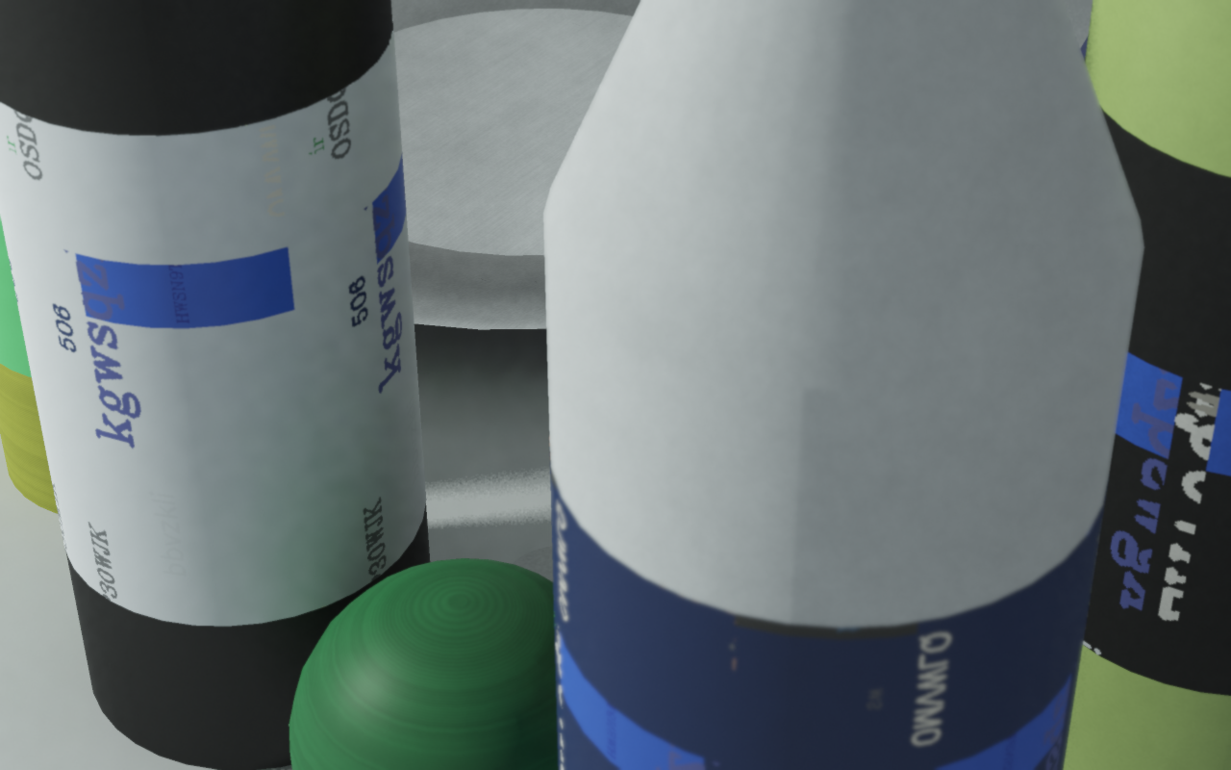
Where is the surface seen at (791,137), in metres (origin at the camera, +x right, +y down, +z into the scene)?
(0.020, -0.028, 0.250)

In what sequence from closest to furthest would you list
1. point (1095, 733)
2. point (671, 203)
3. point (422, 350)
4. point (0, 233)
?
point (671, 203)
point (1095, 733)
point (0, 233)
point (422, 350)

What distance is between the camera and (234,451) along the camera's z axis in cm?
41.7

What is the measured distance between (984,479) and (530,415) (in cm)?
30.6

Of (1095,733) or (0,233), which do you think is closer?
(1095,733)

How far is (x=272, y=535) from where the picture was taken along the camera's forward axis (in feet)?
1.411

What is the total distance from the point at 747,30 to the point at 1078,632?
103mm

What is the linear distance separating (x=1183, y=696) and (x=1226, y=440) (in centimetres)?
6.1

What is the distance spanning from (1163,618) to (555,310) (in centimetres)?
18.3

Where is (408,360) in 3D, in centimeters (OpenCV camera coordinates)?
(-4.1, -0.5, 44.2)

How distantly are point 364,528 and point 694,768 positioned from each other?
16.0 centimetres

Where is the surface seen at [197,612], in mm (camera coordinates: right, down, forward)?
(-82, 45, 439)

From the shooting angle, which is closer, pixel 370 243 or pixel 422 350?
pixel 370 243

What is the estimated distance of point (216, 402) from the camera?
0.410 meters

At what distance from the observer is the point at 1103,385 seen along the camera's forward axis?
274mm

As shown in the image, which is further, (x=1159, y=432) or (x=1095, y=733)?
(x=1095, y=733)

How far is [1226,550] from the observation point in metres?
0.404

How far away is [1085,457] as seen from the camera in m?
0.278

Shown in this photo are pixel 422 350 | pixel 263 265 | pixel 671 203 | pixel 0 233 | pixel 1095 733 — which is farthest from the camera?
pixel 422 350

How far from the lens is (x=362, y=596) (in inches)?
16.55

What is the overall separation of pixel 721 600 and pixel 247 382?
0.156 m

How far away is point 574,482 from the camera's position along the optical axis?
11.42 inches

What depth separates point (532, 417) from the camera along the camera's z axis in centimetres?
56.4
